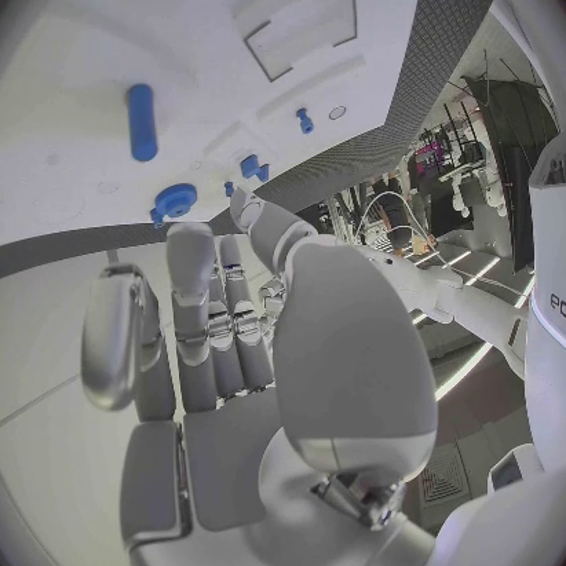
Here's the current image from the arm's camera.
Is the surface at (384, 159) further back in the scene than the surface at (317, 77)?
Yes

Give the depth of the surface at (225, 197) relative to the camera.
31.3cm.

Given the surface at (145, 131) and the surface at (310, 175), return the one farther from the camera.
Probably the surface at (310, 175).

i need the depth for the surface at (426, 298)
It's 36.2cm away.

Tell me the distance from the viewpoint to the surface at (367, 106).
Around 18.1cm.

